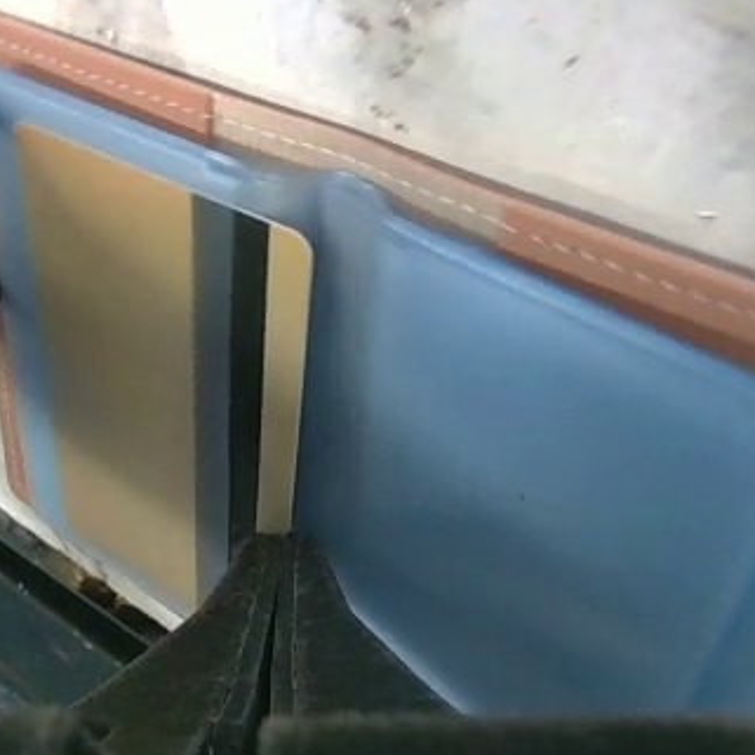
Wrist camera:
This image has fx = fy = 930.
Query: Identify whether the card holder seen at (570, 509) is left or right of the gripper in the image.
Result: Right!
